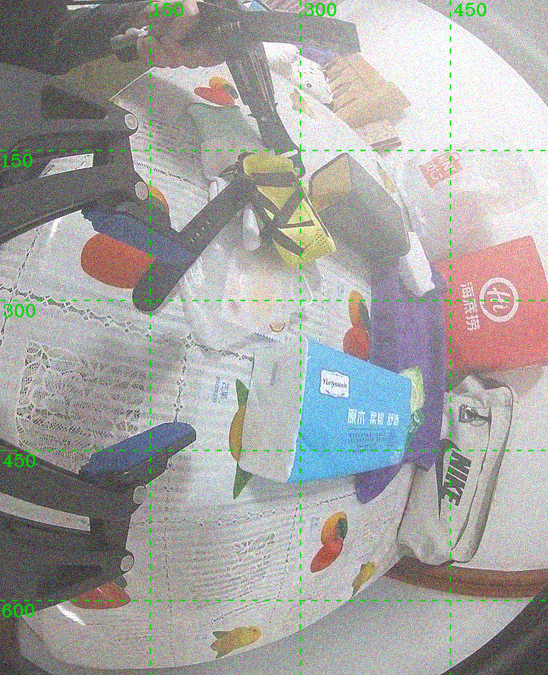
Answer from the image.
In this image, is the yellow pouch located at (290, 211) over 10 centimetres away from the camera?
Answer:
yes
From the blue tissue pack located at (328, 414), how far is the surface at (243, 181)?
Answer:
17.4 centimetres
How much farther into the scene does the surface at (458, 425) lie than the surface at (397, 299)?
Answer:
5.6 centimetres
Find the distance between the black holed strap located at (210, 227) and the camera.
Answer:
16.6 centimetres
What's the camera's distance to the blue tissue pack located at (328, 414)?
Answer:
14.9 centimetres
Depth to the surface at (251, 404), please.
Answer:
17.9 centimetres
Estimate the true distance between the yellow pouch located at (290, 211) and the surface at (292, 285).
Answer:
6.5 centimetres
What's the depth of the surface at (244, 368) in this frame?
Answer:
18.7 centimetres
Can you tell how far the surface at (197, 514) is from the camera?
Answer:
14.9 centimetres
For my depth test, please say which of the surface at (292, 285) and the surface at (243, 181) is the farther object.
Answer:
the surface at (292, 285)
